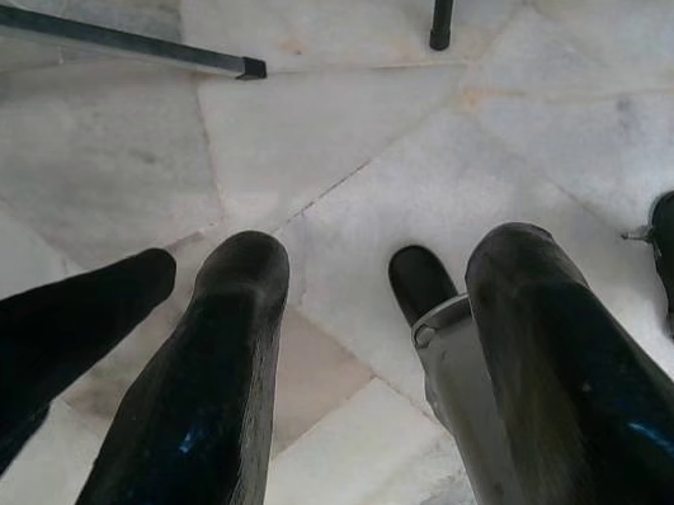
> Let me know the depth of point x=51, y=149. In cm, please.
Its depth is about 63.9cm.
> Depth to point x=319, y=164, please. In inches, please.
It's 23.9in away.
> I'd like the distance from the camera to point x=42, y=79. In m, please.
Roughly 0.631m.
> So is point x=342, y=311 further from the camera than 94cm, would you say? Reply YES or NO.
NO
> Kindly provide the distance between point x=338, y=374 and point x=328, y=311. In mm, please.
Just about 78mm.
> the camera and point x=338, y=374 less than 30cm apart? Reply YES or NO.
NO
